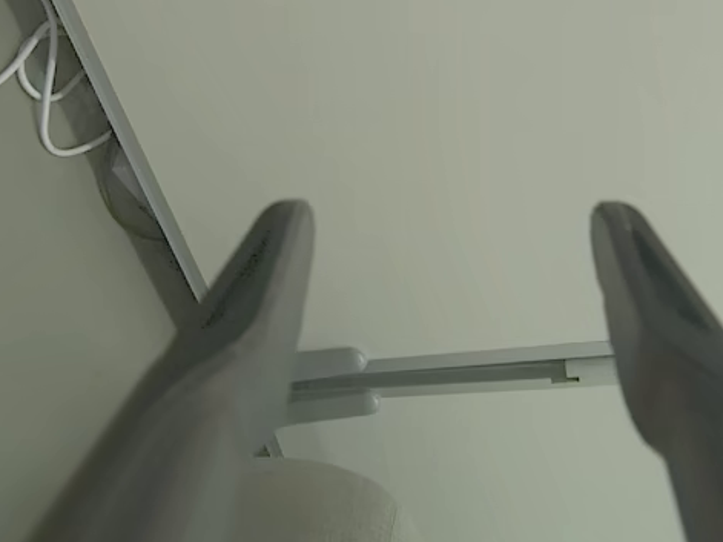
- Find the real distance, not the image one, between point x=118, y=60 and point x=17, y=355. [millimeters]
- 302 millimeters
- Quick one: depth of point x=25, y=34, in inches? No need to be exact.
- 32 inches
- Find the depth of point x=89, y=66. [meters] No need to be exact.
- 0.79 meters
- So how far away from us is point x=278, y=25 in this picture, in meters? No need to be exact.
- 0.72 meters
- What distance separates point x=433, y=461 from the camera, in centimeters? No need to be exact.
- 112 centimeters
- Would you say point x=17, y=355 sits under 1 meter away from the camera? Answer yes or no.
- yes
